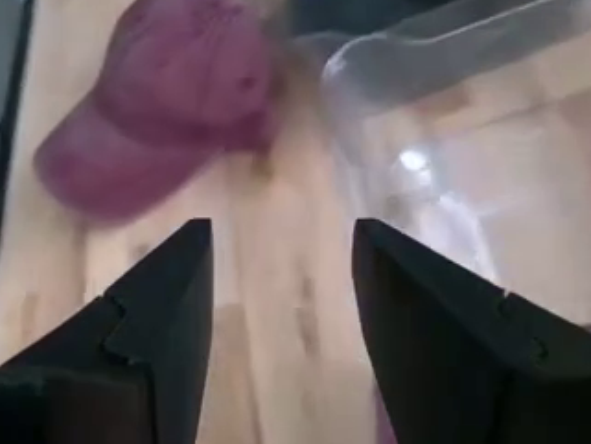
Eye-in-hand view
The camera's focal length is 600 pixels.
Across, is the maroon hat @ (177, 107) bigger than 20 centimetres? No
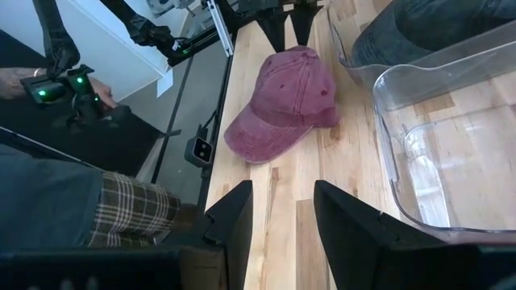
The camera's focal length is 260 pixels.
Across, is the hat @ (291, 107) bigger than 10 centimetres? Yes
